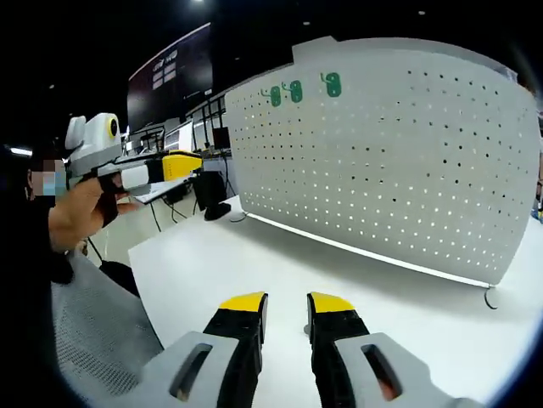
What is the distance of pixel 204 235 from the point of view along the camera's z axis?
18.30 inches

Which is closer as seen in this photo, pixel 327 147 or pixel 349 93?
pixel 349 93

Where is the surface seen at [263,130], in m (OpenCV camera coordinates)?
(-0.043, -0.175, 0.374)

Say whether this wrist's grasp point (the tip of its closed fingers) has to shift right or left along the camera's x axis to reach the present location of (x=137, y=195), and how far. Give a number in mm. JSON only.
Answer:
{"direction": "left", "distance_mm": 185}

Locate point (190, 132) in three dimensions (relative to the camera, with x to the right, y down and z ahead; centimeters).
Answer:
(-38.7, -32.2, 63.4)

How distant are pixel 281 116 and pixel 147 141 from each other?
594.4 centimetres

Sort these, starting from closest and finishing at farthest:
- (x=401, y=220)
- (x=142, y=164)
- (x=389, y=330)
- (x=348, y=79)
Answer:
(x=142, y=164), (x=389, y=330), (x=348, y=79), (x=401, y=220)

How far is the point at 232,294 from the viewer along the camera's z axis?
27.3cm

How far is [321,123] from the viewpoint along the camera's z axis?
0.934 feet

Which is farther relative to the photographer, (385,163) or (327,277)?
(327,277)

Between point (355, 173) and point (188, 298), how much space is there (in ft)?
1.193

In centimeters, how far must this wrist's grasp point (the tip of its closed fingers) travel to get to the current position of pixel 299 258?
22.4

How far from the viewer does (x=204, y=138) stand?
465.1 cm

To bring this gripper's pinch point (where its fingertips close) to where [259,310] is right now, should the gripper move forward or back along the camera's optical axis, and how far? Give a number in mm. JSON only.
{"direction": "back", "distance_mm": 48}

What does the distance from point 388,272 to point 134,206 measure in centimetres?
44.2

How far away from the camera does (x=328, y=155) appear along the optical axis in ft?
0.991

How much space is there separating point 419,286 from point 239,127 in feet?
1.727

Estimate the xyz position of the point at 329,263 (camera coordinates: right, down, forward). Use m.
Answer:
(0.089, 0.104, 0.321)

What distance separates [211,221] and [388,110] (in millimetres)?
538

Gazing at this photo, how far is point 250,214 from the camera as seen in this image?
0.552 metres

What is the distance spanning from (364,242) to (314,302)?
0.872ft

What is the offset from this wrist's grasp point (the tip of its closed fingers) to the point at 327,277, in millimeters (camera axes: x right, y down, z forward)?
(67, 65, 164)

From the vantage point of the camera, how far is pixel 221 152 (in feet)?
9.165

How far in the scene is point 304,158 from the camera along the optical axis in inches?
13.29

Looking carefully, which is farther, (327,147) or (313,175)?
(313,175)

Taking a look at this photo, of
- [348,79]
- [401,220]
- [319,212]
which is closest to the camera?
[348,79]

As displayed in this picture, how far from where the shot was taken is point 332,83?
9.32 inches
